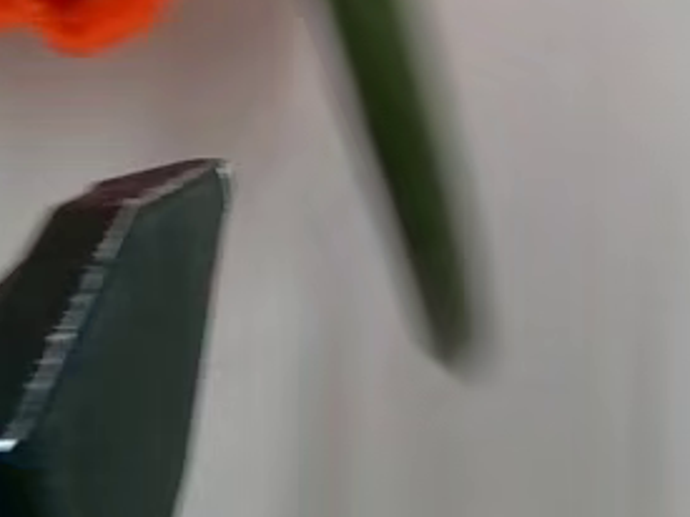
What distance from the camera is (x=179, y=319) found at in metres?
0.09

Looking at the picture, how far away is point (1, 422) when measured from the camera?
63 millimetres

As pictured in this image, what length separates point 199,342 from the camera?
0.315 feet

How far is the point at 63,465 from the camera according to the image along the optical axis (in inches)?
2.55

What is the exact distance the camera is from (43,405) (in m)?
0.06

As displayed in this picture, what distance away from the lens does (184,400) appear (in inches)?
3.54

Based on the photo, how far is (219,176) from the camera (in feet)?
0.34
